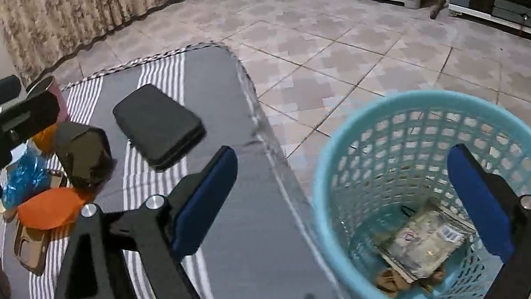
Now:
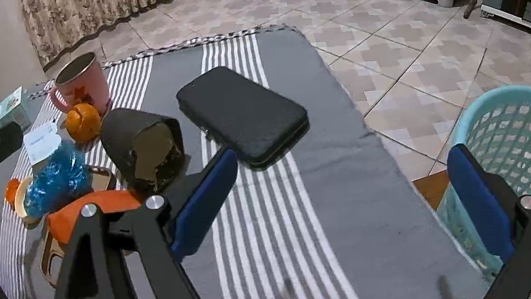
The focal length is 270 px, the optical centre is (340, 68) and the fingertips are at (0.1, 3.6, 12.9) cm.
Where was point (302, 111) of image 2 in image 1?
[197, 122]
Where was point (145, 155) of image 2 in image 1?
[80, 157]
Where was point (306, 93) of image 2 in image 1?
[214, 105]
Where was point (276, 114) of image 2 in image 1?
[177, 124]
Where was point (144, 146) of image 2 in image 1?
[78, 150]
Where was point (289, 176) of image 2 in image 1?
[180, 177]
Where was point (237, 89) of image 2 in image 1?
[155, 104]
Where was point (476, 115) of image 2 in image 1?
[359, 125]
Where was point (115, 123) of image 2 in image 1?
[60, 133]
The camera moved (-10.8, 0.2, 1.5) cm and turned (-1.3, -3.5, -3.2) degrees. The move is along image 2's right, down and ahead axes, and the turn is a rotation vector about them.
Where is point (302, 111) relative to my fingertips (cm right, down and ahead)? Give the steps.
Same point in image 1: (197, 122)
Lens distortion: too large to triangulate
Depth by eye ≈ 26.1 cm
Right of the camera = (x - centre x) × depth / focal length = (302 - 340) × 26.1 / 270 = -3.7 cm
Down from the camera = (y - centre y) × depth / focal length = (111 - 68) × 26.1 / 270 = 4.2 cm
From the fingertips = (right, down, depth) - fingertips = (-3.7, 4.2, 26.1) - (0.1, 3.6, 12.9) = (-3.8, 0.6, 13.2) cm
Between the fingers? no
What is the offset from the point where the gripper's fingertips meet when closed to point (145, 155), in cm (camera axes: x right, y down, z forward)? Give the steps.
Same point in image 1: (80, 157)
Lens distortion: too large to triangulate
Depth by eye ≈ 17.2 cm
Right of the camera ≈ -16.2 cm
Down from the camera ≈ 7.2 cm
From the fingertips = (right, down, depth) - fingertips = (-16.2, 7.2, 17.2) - (0.1, 3.6, 12.9) = (-16.3, 3.6, 4.3) cm
Between the fingers? no
